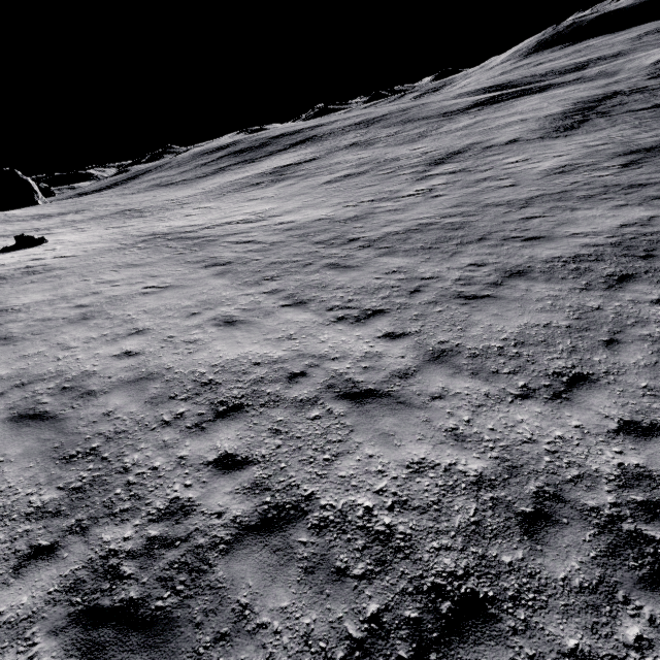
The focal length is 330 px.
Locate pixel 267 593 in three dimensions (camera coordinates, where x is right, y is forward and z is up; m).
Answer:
(-0.66, 3.48, -2.78)

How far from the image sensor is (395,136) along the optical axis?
130ft

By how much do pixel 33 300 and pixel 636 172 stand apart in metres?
22.9

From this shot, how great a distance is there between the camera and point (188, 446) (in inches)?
203

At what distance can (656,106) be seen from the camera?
22.3 m

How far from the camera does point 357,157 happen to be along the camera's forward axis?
34.0 metres

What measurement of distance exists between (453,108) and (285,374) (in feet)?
181

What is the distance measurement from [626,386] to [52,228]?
127 ft

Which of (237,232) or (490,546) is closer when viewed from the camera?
(490,546)

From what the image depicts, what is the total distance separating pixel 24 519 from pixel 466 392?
6625 mm

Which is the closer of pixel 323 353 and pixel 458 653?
pixel 458 653

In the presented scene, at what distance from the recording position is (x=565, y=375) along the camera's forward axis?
5.64m

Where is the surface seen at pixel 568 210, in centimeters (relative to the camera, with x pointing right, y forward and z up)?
(842, 1163, 420)

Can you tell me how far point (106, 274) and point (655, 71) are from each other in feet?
179

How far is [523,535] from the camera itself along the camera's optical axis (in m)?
3.73

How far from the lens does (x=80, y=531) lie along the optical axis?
416 cm

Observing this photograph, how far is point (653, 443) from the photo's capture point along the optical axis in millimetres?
4488

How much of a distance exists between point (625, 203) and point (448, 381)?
1087cm

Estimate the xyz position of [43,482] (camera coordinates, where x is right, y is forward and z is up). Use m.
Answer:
(-4.15, 4.79, -2.21)

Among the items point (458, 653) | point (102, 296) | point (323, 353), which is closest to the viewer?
point (458, 653)

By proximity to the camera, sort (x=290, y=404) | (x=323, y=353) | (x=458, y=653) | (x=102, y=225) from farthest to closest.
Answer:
(x=102, y=225) > (x=323, y=353) > (x=290, y=404) > (x=458, y=653)

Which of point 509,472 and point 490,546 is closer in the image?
point 490,546

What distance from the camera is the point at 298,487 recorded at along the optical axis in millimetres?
4434
